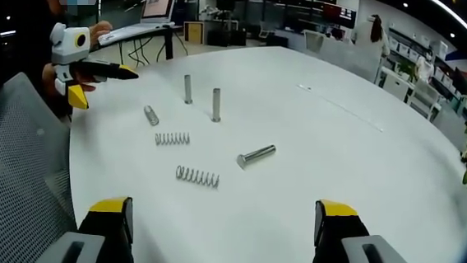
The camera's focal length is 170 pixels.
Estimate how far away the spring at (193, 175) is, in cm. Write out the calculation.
Actual size ~ 5.6 cm
Edge pixels: (175, 171), (219, 182)
Size in the image = sqrt((219 - 175)**2 + (182 - 171)**2) = 45 px
Depth = focal length * actual size / size in the image = 170 * 5.6 / 45 = 21.2 cm
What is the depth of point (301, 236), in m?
0.14
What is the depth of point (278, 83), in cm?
47.3
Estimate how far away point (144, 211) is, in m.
0.16
